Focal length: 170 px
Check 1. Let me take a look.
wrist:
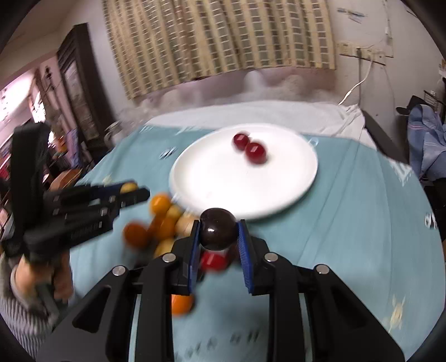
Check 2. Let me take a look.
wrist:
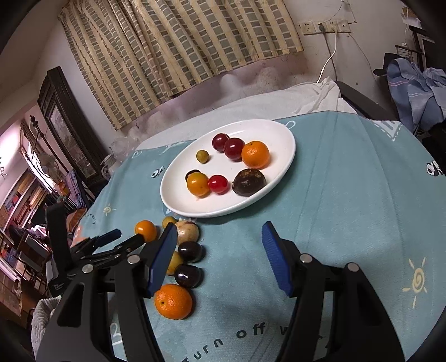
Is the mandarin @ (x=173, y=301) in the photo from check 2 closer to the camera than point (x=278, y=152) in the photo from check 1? yes
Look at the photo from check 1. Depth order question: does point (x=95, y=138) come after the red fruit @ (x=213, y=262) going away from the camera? yes
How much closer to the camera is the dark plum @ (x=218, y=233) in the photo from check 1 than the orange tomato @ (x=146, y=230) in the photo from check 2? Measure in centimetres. 12.8 centimeters
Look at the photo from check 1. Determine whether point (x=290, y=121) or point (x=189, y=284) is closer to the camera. point (x=189, y=284)
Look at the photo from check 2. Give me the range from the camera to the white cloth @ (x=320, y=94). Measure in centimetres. 33.8 centimeters
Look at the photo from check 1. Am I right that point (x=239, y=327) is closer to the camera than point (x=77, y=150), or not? yes
